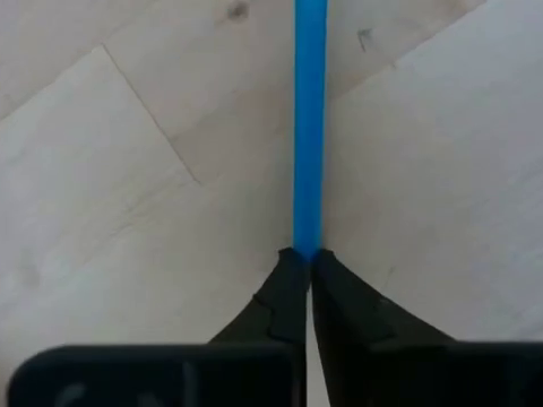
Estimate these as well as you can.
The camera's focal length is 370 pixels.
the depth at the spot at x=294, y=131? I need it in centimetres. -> 9.1
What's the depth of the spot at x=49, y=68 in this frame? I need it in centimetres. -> 9.2
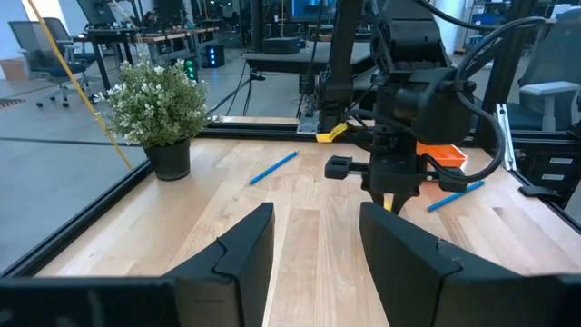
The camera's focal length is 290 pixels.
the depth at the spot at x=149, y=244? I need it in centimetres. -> 41.1
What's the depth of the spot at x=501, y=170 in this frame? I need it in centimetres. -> 59.5
